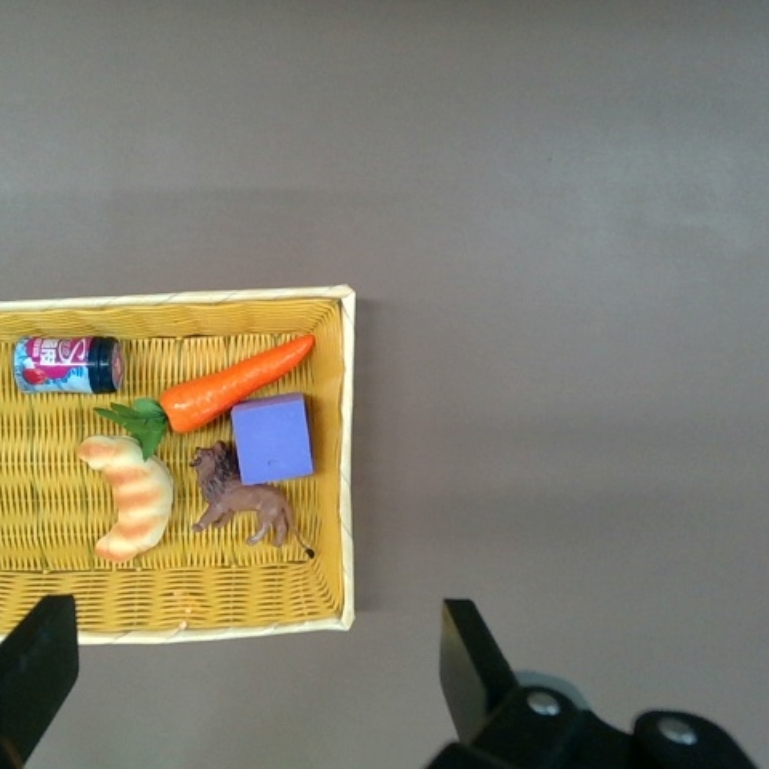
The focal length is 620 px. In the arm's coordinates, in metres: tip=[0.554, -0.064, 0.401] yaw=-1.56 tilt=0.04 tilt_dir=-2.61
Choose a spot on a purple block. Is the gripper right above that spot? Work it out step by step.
Purple block: pixel (273, 433)
Spot straight below the gripper: (281, 396)
Offset right in the picture ≈ -0.007 m
Offset up in the picture ≈ -0.028 m
Picture right, in the arm's axes = (cos(yaw), sin(yaw)) = (cos(-1.56), sin(-1.56)) = (0.011, -1.000)
Picture up, in the arm's axes = (-sin(yaw), cos(yaw)) = (1.000, 0.011)
Move = offset right × picture right + offset up × picture up = -0.007 × (0.011, -1.000) + (-0.028) × (1.000, 0.011) = (-0.028, 0.007) m
Goal = tip + move = (0.554, -0.064) + (-0.028, 0.007) = (0.526, -0.057) m
Length of the move = √((-0.028)² + 0.007²) = 0.029 m
Lined up (within 0.02 m)? 0.029 ≥ 0.02, so no
